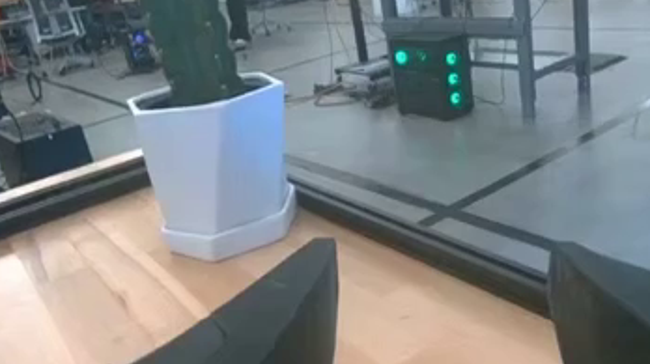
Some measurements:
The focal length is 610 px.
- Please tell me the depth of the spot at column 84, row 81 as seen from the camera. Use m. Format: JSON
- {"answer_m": 4.28}
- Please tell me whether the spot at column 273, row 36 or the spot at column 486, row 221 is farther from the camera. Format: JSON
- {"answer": "spot at column 273, row 36"}
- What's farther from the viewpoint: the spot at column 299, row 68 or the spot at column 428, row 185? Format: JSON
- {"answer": "spot at column 299, row 68"}
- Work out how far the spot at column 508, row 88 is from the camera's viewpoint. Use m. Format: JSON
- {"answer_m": 3.35}
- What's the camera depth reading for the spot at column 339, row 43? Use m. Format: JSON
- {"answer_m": 4.13}
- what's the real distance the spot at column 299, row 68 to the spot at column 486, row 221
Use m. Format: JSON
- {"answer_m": 2.39}
